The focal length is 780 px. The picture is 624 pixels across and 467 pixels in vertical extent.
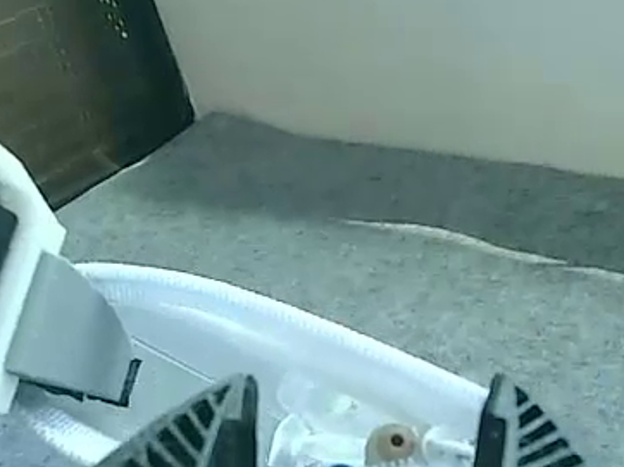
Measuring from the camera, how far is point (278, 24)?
637 millimetres

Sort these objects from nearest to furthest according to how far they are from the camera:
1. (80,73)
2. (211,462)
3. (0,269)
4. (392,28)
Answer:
(211,462) → (0,269) → (392,28) → (80,73)

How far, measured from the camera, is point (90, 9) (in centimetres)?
68.5

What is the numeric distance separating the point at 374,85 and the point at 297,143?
0.313 ft

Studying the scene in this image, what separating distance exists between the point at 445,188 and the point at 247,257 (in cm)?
14.4

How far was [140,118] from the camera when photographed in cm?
74.9

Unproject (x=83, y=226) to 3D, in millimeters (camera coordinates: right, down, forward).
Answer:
(-186, -6, 633)

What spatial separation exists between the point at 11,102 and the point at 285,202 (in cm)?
25.8

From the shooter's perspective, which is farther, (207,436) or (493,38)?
(493,38)

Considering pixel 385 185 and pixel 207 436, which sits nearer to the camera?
pixel 207 436

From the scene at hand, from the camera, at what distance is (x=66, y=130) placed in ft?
2.29

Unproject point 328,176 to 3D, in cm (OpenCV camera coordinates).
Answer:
(1.3, -4.4, 59.7)

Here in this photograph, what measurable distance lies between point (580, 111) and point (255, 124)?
12.63 inches

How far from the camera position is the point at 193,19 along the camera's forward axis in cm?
71.0

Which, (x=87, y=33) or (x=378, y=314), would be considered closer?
(x=378, y=314)

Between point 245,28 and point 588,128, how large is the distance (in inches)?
12.22

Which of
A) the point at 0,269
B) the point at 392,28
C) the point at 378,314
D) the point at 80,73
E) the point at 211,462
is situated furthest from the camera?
the point at 80,73

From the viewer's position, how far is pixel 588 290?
40.7 centimetres

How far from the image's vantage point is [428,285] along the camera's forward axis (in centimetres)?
44.9

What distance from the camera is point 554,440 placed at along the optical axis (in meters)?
0.11

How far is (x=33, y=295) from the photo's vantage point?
14.9cm

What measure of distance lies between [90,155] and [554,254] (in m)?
0.45

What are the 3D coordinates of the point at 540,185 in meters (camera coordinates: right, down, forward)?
(0.149, -0.031, 0.507)
